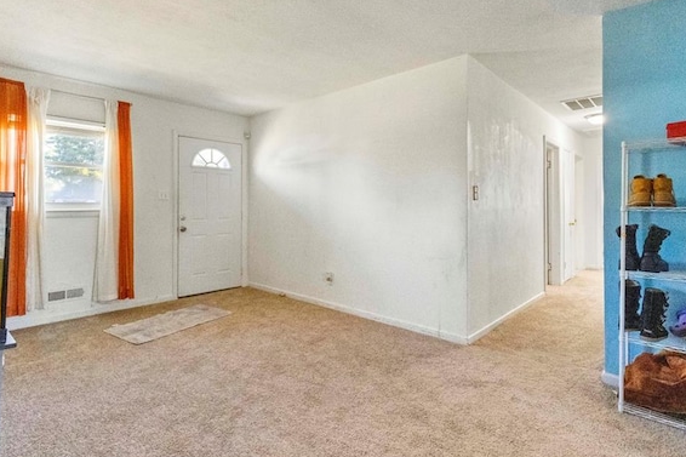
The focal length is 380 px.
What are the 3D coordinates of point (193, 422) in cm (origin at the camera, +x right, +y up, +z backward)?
(-81, -105, -202)

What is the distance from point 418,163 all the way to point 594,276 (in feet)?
14.5

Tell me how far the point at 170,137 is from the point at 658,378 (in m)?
5.02

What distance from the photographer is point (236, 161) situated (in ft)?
17.7

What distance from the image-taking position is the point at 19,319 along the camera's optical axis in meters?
3.55

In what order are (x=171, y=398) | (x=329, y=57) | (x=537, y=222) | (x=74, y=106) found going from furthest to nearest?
1. (x=537, y=222)
2. (x=74, y=106)
3. (x=329, y=57)
4. (x=171, y=398)

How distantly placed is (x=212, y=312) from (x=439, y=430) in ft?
9.61

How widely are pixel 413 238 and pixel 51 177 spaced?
12.1 ft

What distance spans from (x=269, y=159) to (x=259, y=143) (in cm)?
35

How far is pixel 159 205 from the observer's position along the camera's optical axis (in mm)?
4554

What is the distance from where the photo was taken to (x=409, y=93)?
3.59m

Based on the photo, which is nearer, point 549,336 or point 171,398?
point 171,398

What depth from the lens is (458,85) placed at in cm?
325

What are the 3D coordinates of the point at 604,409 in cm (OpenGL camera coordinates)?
(149, -103, -219)

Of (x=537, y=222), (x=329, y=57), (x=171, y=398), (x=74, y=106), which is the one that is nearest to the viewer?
(x=171, y=398)

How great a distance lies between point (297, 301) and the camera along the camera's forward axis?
4678mm

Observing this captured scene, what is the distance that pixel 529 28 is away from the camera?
2735 mm

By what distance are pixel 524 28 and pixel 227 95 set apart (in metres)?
3.14

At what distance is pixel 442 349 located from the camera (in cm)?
310

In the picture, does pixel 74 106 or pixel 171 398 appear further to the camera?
pixel 74 106

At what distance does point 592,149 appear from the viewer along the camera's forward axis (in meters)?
6.79

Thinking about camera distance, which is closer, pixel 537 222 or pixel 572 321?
pixel 572 321

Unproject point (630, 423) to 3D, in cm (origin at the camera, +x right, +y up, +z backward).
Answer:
(153, -104, -204)
